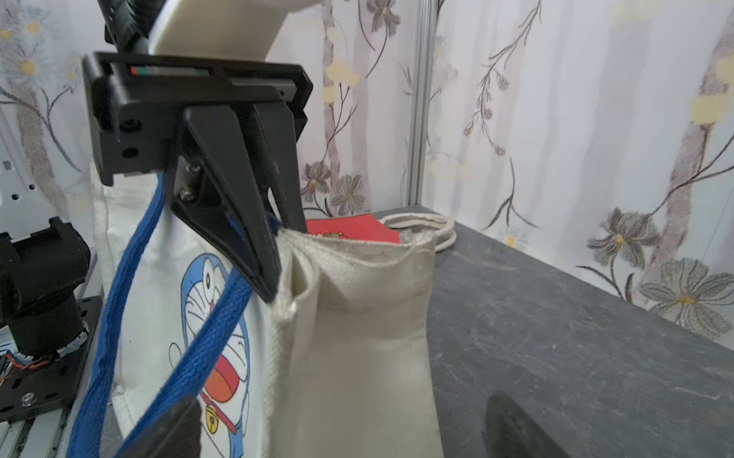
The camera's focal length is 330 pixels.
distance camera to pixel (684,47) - 19.5 inches
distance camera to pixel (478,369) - 16.1 inches
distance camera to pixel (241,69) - 6.1 inches
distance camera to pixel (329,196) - 34.5 inches
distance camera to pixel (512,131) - 28.6 inches
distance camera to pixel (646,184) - 21.6 inches
